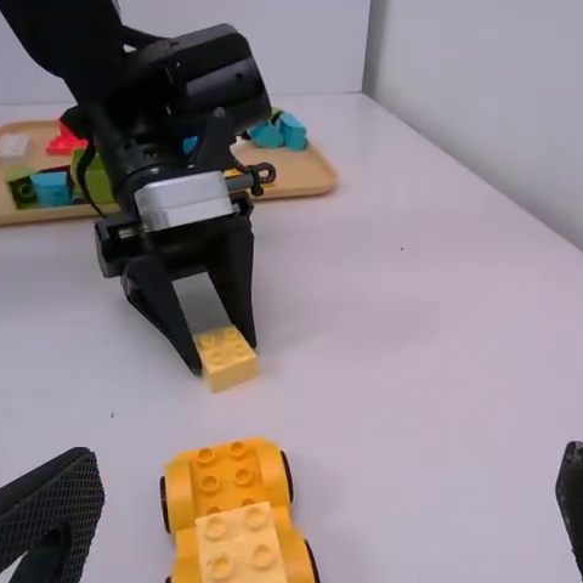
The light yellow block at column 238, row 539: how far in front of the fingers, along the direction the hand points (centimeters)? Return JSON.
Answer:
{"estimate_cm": 5.9}
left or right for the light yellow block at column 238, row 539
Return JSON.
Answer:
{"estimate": "left"}
